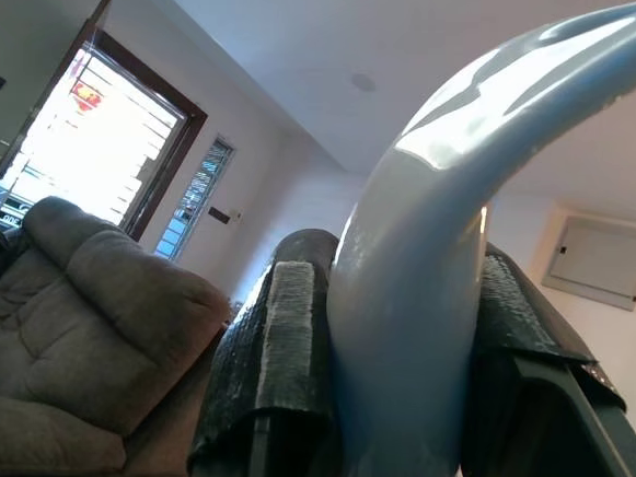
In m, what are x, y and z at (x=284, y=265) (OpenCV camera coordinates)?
(-0.006, 0.004, 0.072)

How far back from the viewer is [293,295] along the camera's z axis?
0.218 feet

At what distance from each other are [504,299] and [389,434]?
2.6 cm

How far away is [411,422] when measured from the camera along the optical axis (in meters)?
0.06

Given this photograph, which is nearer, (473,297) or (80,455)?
(473,297)

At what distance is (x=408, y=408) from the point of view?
0.06m

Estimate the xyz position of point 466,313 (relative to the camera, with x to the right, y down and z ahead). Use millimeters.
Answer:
(20, 10, 59)

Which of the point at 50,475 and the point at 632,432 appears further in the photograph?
the point at 50,475

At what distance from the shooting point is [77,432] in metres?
0.86

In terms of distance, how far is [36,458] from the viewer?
805mm

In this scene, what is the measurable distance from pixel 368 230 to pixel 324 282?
0.044ft

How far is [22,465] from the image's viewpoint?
2.606ft

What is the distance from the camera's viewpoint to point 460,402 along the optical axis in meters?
0.06

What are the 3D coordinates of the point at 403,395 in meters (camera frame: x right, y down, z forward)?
(0.011, 0.021, 0.061)

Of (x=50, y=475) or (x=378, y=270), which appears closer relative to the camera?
(x=378, y=270)

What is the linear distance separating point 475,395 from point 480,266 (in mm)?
18

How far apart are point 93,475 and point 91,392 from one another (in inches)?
6.16

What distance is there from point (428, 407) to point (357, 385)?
0.01m

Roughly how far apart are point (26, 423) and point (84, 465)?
13.4 cm

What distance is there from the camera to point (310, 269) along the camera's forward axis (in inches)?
2.80

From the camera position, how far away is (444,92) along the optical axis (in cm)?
6.8
